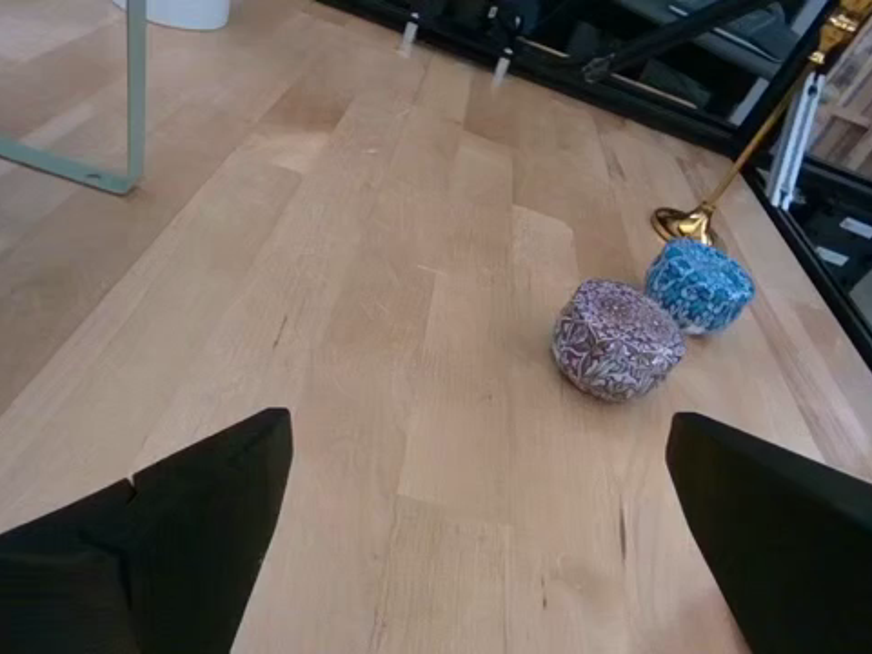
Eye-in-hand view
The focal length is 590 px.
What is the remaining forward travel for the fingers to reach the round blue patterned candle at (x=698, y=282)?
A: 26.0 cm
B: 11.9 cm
A
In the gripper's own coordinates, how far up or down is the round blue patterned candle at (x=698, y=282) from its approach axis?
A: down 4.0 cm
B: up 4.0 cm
A
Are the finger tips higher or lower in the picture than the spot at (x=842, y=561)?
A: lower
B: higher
B
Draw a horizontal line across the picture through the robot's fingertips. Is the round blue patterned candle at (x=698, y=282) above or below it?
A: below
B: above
B
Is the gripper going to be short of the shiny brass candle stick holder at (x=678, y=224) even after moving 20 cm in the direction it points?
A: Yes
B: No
A
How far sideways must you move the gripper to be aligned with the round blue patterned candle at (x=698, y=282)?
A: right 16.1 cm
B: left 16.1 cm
A
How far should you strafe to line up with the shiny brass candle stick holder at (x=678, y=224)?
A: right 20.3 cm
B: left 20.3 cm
A
